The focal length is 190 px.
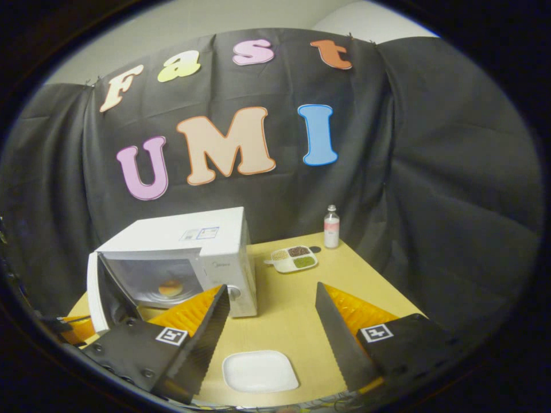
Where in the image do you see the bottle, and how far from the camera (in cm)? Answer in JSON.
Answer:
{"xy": [332, 226], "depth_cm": 67.4}

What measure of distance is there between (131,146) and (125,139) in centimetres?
6.8

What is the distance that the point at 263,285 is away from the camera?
1.751ft

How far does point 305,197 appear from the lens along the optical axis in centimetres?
79.5

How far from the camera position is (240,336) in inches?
13.08

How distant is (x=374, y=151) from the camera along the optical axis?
2.489 ft

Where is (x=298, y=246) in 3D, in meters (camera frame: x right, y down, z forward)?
(0.098, 0.191, 0.740)

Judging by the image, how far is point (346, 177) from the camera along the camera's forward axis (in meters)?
0.78

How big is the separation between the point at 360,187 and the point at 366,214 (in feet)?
0.58

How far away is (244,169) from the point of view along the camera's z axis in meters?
0.71

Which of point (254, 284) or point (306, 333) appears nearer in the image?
point (306, 333)

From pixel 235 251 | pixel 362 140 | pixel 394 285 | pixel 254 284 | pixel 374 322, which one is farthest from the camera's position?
pixel 394 285

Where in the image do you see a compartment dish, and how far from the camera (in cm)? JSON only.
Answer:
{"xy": [295, 258], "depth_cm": 65.6}

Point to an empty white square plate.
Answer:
(259,371)

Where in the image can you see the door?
[99, 292]

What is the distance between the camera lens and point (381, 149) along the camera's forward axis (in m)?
0.75

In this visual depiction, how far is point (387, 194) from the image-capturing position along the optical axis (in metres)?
0.83

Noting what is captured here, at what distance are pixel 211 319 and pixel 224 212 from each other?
1.594 ft

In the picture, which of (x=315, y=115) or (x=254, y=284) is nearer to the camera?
(x=254, y=284)

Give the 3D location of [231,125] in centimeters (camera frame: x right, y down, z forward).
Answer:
(-17.3, -36.2, 64.1)

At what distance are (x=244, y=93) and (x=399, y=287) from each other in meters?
1.36
